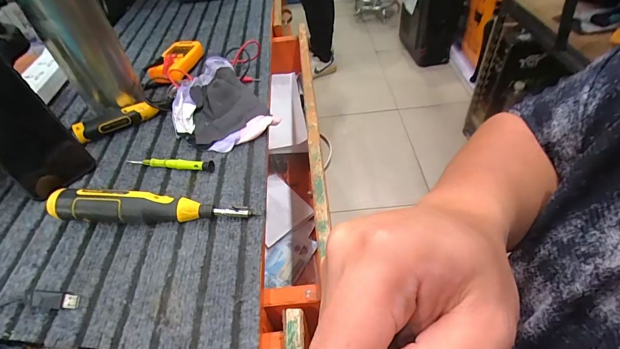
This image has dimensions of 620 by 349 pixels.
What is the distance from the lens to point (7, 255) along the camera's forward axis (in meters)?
0.37

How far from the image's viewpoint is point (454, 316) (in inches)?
5.28

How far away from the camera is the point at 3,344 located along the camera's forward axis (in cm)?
19.1

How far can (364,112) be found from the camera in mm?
1724

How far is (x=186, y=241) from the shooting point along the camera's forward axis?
0.36 meters

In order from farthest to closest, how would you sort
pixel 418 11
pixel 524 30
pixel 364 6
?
pixel 364 6
pixel 418 11
pixel 524 30

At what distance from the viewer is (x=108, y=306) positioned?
32.0 centimetres

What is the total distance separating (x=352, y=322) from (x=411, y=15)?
1.99 metres

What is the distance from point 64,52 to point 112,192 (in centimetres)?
24.3

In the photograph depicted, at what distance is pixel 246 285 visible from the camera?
322mm

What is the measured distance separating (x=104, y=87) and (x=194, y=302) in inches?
14.76

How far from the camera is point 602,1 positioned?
870 mm

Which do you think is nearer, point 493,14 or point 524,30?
point 524,30

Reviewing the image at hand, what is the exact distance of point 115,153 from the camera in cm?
48.4

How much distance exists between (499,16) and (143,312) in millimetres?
1439

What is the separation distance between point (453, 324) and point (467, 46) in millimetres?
2017

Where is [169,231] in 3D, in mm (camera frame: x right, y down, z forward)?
(-157, 63, 373)

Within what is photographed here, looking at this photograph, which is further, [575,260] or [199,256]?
[199,256]

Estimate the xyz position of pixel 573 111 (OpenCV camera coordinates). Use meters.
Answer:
(0.215, -0.051, 0.273)

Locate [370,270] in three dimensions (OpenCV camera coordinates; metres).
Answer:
(0.023, 0.037, 0.131)

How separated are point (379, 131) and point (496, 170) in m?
1.45

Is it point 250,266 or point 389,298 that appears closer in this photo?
point 389,298

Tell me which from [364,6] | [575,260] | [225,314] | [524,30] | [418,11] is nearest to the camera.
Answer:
[575,260]
